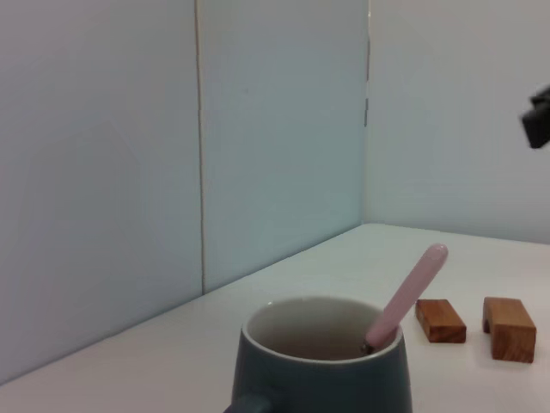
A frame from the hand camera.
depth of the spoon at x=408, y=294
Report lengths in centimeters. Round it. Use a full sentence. The spoon at x=408, y=294 sits 25 cm from the camera.
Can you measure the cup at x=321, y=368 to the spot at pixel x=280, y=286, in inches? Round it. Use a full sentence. The spot at pixel x=280, y=286 lies at a distance from the cup at x=321, y=368 of about 14 in.
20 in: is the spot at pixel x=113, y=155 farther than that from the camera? no
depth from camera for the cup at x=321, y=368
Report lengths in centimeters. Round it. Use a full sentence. The depth of the cup at x=321, y=368 is 22 cm.
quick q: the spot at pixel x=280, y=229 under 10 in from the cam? no
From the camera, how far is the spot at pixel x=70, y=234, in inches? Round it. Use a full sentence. From where the picture was taken, the spot at pixel x=70, y=234 is about 16 in away.
